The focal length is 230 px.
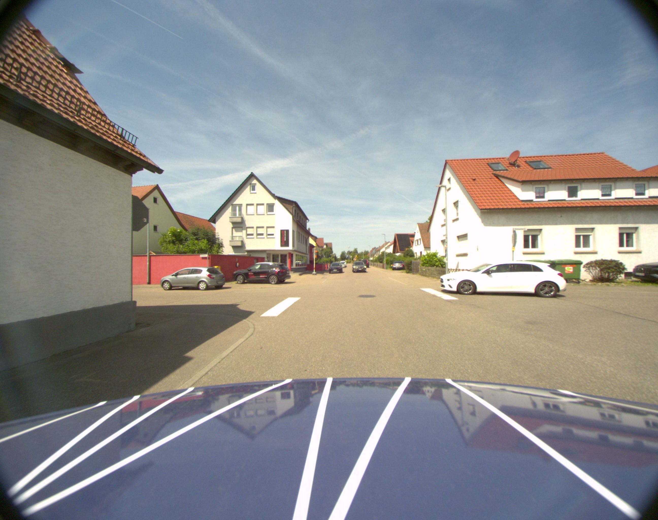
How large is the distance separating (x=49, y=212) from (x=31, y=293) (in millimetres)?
1284

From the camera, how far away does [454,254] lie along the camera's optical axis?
18040mm

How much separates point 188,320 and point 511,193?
18.9 m

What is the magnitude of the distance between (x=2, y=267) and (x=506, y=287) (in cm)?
1314

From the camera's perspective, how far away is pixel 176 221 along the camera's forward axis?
27.5m

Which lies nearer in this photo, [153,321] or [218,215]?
[153,321]

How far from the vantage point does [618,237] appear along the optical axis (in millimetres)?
16168

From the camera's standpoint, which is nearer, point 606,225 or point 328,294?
point 328,294

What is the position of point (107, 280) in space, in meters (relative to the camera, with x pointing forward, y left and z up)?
(4.65, 4.49, -0.37)

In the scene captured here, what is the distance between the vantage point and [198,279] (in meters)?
14.0

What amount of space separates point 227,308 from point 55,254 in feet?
16.6

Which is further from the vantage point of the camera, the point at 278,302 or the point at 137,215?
the point at 278,302

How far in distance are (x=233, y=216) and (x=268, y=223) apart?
4470 mm

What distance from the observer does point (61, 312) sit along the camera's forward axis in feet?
12.7

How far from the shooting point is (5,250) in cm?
325

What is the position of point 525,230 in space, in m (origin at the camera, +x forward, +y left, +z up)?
(12.60, -10.64, 1.73)

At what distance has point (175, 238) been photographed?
23.5 metres

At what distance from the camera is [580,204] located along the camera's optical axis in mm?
13812

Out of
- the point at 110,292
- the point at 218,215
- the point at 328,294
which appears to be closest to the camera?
the point at 110,292

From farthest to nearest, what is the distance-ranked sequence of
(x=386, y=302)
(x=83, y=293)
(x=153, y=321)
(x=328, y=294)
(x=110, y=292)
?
1. (x=328, y=294)
2. (x=386, y=302)
3. (x=153, y=321)
4. (x=110, y=292)
5. (x=83, y=293)

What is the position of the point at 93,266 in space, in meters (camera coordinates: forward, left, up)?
(4.38, 4.50, -0.08)

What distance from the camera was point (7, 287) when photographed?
3247mm

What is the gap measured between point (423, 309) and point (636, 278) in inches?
551
